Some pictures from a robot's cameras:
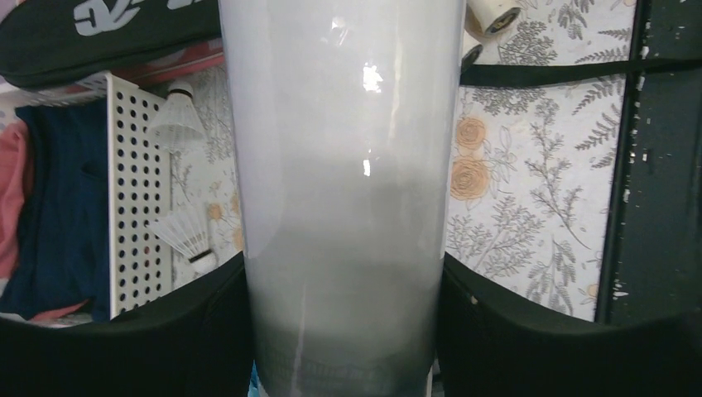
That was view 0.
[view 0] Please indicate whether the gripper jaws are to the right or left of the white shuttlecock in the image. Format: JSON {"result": "right"}
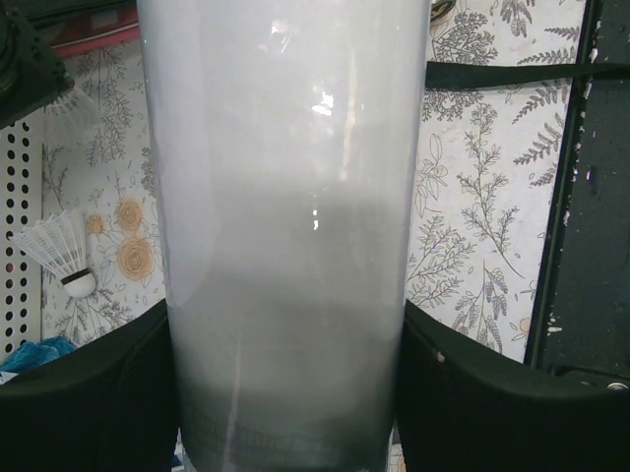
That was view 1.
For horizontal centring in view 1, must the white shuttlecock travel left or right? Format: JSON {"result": "right"}
